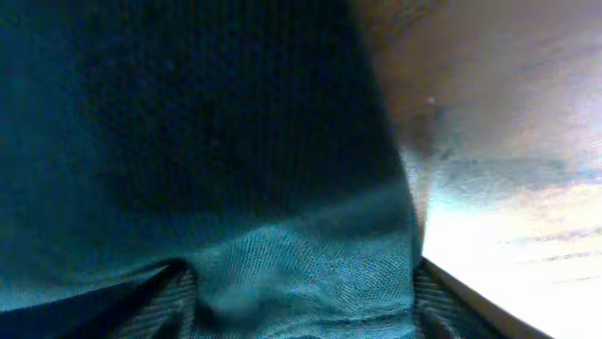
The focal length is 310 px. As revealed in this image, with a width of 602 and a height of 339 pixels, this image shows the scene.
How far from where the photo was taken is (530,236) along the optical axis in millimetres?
85

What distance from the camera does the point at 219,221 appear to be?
0.075 metres

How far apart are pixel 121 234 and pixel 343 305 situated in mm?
70

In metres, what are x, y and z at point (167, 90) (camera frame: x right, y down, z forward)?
(-0.024, -0.014, 0.055)

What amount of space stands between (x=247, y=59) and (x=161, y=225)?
0.156 ft

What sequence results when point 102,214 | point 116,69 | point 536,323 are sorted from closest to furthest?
1. point 116,69
2. point 102,214
3. point 536,323

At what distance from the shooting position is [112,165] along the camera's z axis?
0.066m

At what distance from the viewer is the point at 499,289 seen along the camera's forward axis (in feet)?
0.341

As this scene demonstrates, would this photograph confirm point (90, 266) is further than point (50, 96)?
Yes

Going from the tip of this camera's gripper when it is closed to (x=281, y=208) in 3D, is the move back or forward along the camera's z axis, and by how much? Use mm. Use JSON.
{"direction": "back", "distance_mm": 22}

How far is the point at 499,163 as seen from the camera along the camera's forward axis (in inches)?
2.67

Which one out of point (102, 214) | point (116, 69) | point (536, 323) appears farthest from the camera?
point (536, 323)

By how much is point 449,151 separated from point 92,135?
75 mm

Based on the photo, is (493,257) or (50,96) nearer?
(50,96)

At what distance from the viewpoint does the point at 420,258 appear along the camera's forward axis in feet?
0.295

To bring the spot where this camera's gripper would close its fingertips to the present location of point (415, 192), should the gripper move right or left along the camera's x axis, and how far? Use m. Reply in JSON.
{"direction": "right", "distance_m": 0.029}

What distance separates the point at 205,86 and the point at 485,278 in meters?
0.103

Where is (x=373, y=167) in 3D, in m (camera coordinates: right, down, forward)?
(0.016, 0.000, 0.066)

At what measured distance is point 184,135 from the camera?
0.061 meters

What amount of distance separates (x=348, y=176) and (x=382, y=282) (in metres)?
0.042

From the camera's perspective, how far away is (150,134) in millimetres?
61

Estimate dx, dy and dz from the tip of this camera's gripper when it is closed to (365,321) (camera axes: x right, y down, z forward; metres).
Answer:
(0.024, 0.018, 0.011)

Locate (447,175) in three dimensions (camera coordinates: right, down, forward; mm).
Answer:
(34, 2, 70)

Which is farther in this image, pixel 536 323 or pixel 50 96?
pixel 536 323

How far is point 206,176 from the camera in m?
0.067

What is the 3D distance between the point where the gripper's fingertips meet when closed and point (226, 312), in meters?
0.031
